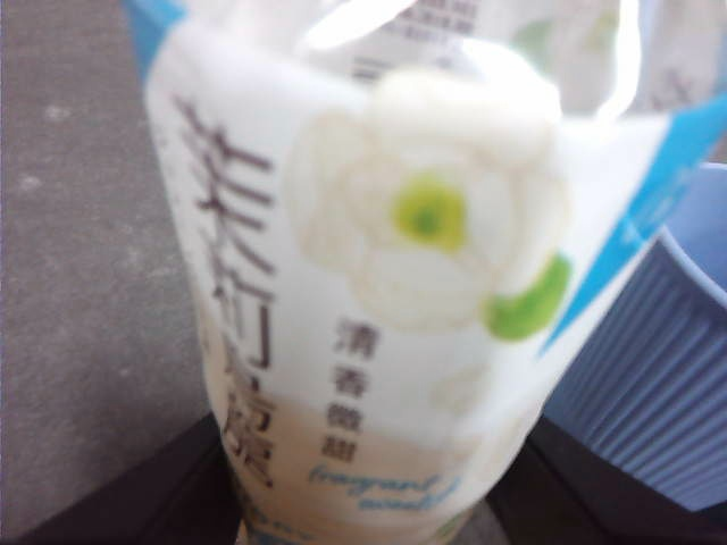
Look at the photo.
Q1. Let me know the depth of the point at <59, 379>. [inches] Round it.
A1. 8

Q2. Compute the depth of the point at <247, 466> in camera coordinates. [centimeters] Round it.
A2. 8

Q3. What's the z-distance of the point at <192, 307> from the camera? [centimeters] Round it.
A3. 23

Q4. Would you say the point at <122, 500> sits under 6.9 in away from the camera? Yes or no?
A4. Yes.

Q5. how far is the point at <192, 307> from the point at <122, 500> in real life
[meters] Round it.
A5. 0.16

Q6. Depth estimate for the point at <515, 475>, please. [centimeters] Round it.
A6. 10

